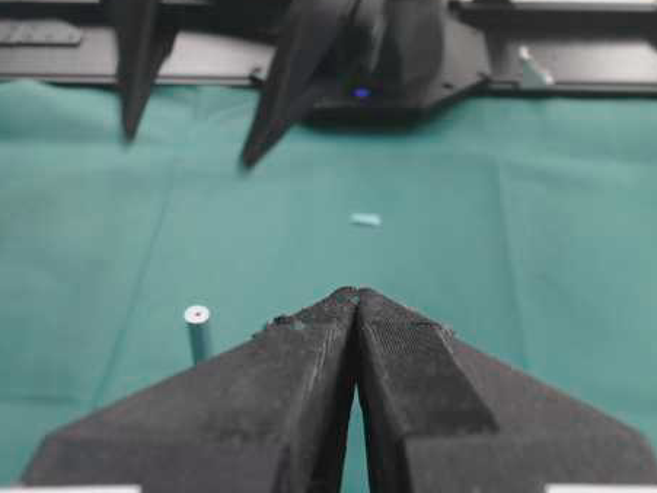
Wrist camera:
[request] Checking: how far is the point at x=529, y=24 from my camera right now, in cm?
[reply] 85.6
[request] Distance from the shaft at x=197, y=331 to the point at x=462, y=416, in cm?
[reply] 33.9
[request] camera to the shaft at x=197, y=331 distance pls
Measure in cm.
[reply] 40.2
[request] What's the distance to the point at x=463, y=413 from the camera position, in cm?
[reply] 7.1
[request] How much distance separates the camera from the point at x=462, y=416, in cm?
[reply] 7.0
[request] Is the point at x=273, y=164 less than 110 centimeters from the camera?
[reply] yes
